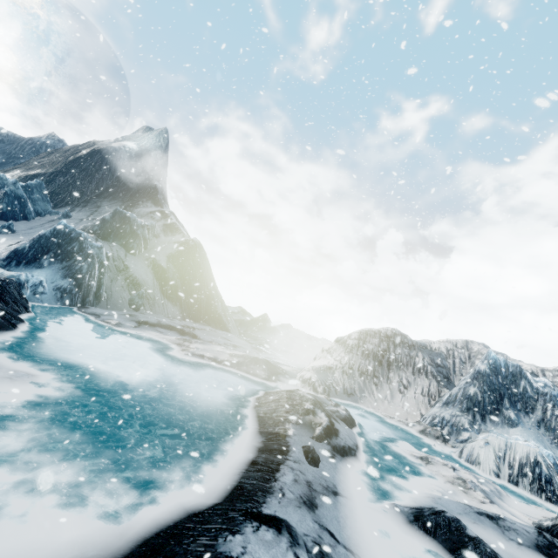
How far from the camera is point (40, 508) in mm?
3822

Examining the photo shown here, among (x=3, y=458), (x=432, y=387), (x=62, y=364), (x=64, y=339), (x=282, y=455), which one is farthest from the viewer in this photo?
(x=432, y=387)

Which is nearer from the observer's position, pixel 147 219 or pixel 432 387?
pixel 432 387

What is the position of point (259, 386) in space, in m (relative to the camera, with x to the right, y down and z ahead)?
(-0.97, 5.35, 13.86)

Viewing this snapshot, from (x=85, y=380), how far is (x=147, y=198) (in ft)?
137

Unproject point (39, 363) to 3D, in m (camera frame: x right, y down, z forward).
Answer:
(-7.38, 2.59, 8.60)

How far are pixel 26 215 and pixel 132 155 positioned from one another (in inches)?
924

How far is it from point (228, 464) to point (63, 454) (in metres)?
3.08

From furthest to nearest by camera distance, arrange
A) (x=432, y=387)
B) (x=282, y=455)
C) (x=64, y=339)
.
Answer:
1. (x=432, y=387)
2. (x=64, y=339)
3. (x=282, y=455)

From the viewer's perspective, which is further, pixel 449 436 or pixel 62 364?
pixel 449 436

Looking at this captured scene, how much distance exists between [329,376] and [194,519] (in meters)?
14.2

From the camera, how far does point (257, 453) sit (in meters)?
6.54

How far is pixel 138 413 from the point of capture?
7492 millimetres

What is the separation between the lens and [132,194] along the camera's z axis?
4438 centimetres

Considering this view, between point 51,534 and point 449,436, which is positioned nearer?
point 51,534

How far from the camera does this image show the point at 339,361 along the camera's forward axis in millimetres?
18734

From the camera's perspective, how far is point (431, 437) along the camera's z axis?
12828mm

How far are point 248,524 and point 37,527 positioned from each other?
8.74ft

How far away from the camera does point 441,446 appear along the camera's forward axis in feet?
39.7

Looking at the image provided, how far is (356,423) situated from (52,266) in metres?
23.4

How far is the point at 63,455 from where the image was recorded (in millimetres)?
5004

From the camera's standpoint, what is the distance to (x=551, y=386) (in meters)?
16.4

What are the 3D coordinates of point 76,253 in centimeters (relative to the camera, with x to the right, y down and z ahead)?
(-1672, -212, 2302)
